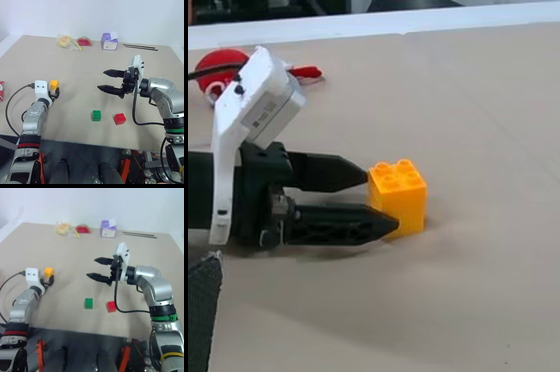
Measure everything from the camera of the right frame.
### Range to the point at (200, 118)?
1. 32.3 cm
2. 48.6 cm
2.

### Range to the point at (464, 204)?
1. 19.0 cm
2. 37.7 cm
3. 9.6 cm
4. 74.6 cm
2.

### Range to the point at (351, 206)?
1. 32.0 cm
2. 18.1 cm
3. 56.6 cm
1.

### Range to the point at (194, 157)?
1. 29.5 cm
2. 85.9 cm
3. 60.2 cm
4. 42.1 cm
1.

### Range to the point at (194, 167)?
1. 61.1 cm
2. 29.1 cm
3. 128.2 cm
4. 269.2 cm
2.

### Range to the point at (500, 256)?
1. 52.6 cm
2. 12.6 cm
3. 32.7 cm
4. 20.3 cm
3.

